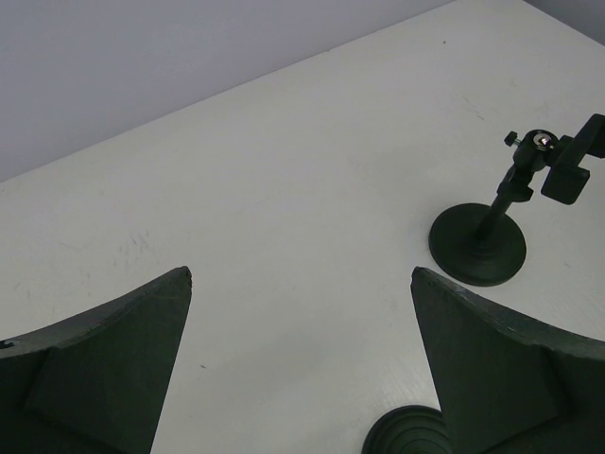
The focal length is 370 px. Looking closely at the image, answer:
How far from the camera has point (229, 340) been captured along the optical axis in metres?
0.421

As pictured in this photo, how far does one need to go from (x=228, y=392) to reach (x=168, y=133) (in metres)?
0.420

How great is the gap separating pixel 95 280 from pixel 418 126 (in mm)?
509

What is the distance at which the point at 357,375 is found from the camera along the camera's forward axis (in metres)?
0.390

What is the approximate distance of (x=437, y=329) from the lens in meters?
0.121

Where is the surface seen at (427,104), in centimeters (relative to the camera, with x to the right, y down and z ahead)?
(19.7, -20.6, 59.2)

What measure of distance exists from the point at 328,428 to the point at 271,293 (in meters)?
0.159

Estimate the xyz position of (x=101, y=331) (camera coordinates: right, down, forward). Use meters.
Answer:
(-0.047, 0.023, 0.084)

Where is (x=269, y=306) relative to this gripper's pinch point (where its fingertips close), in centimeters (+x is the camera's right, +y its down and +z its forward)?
(-4.0, 7.0, 28.9)

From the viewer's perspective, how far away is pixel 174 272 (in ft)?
0.442

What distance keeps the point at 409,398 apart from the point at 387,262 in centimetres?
15.5

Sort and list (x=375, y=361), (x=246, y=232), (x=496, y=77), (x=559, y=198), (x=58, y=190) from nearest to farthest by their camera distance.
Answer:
1. (x=559, y=198)
2. (x=375, y=361)
3. (x=246, y=232)
4. (x=58, y=190)
5. (x=496, y=77)

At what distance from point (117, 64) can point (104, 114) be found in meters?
0.086

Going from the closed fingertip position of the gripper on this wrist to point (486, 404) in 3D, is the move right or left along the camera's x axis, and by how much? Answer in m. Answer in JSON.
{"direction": "right", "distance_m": 0.046}

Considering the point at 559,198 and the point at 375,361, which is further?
the point at 375,361

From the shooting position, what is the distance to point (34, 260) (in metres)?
0.500

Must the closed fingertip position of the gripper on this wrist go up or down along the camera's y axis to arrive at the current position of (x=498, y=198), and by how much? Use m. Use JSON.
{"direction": "up", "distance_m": 0.052}

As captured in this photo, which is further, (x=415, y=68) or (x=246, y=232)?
(x=415, y=68)

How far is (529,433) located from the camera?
0.073 m

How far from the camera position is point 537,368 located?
69mm

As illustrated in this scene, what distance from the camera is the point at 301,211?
0.505 m

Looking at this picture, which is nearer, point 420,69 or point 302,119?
point 302,119

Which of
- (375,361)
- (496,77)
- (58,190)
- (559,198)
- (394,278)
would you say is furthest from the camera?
(496,77)

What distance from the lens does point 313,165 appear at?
54.5 cm

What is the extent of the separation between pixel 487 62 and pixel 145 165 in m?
0.597

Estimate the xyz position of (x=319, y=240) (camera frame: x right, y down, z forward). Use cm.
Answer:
(2.0, 1.0, 47.9)

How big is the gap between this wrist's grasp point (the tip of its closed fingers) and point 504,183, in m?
0.269
